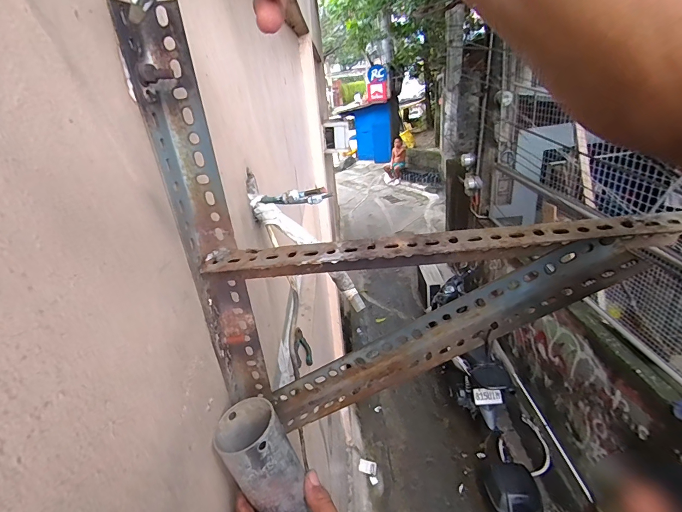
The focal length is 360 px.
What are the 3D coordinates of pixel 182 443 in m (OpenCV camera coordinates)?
(-0.133, 0.156, 0.304)

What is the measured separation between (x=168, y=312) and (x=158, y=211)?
83 mm

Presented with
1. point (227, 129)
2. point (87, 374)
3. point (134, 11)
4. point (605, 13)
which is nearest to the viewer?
point (605, 13)

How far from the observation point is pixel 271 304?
67.1cm

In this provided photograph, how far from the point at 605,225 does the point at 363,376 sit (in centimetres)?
29.3

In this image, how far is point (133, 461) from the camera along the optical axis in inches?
9.28

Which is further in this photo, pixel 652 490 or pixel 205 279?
pixel 652 490

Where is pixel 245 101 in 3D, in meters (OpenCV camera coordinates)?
(-0.168, -0.271, 0.617)

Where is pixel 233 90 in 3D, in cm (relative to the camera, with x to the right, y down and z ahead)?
(-17.0, -26.3, 55.6)

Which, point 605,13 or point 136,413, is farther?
point 136,413

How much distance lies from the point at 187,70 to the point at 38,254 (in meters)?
0.201

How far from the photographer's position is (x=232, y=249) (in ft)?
1.217

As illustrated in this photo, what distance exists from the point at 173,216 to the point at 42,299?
6.01 inches

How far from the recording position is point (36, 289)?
0.560ft

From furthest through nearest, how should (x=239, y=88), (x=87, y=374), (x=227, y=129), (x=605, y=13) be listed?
(x=239, y=88) → (x=227, y=129) → (x=87, y=374) → (x=605, y=13)

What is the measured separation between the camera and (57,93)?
19.2cm

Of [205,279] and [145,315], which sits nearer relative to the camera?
[145,315]

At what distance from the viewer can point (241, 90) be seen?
600 mm

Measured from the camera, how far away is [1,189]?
0.510ft

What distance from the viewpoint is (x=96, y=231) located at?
215 mm

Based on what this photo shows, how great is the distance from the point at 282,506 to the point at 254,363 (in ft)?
0.487

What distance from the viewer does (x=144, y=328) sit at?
0.852ft

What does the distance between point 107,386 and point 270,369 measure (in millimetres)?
469
